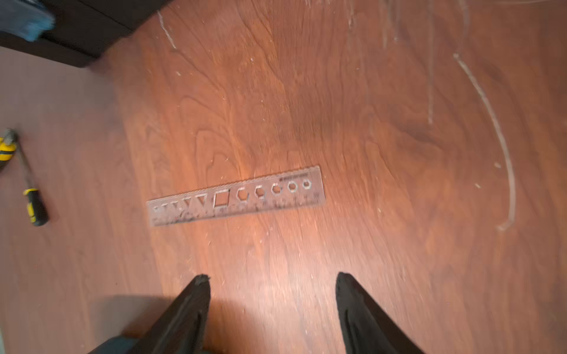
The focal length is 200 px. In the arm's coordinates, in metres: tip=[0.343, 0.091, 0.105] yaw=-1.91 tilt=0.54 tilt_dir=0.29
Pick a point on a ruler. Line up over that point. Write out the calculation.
Ruler: at (288, 189)
Going straight down, the gripper lands at: (310, 231)
Error right in the picture ≈ -0.020 m
Error up in the picture ≈ 0.034 m
Picture right, in the arm's axes = (cos(yaw), sin(yaw)) = (cos(-1.91), sin(-1.91)) = (-0.333, -0.943)
Picture up, in the arm's axes = (-sin(yaw), cos(yaw)) = (0.943, -0.333)
Move = error right × picture right + error up × picture up = -0.020 × (-0.333, -0.943) + 0.034 × (0.943, -0.333) = (0.039, 0.008) m
Target = tip + move = (0.343, 0.091) + (0.039, 0.008) = (0.382, 0.099) m
Distance to move = √(0.039² + 0.008²) = 0.040 m
Already lined up (within 0.02 m)? 0.040 ≥ 0.02, so no
